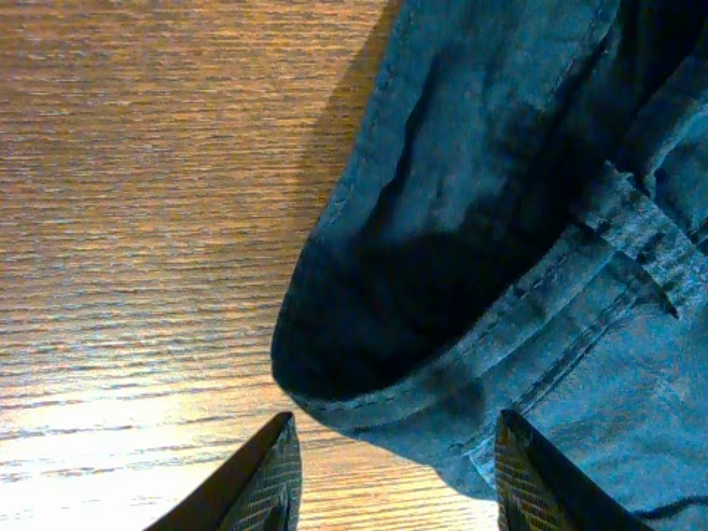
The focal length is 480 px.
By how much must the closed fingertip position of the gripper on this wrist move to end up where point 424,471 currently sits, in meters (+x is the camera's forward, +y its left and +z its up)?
(0.034, -0.010, -0.022)

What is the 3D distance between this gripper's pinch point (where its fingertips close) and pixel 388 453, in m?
0.036

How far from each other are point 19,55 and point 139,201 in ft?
0.112

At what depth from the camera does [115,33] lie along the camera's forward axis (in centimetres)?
10.0

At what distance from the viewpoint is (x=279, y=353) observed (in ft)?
0.379

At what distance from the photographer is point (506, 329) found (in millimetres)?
93

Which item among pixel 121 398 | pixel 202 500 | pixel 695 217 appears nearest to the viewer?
pixel 202 500

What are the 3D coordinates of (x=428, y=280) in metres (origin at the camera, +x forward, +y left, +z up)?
(0.113, -0.018, -0.004)

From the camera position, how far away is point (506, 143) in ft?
0.343

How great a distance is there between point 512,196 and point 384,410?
55mm

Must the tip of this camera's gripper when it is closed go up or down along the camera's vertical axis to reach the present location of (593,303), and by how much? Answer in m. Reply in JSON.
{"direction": "up", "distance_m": 0.026}

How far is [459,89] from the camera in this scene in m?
0.102

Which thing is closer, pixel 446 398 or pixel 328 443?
pixel 446 398

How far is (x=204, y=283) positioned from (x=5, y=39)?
0.060 m

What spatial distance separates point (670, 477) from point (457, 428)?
0.234 ft

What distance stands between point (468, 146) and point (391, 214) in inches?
0.90

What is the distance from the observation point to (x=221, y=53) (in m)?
0.101

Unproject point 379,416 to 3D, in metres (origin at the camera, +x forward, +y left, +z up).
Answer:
(0.096, -0.005, -0.030)

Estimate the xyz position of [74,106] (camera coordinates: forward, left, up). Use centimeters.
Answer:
(10.3, 5.6, 3.2)

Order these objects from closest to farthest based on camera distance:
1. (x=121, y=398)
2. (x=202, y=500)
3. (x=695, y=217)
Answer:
(x=202, y=500) → (x=695, y=217) → (x=121, y=398)

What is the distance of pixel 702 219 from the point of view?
0.317ft

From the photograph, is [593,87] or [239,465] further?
[593,87]

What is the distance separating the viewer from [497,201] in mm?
107

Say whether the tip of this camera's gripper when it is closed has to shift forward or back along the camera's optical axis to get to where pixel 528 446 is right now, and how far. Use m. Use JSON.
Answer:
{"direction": "back", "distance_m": 0.021}

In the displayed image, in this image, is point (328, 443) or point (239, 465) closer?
point (239, 465)

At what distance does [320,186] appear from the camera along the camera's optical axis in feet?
0.357

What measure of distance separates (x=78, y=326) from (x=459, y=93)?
10.0 cm
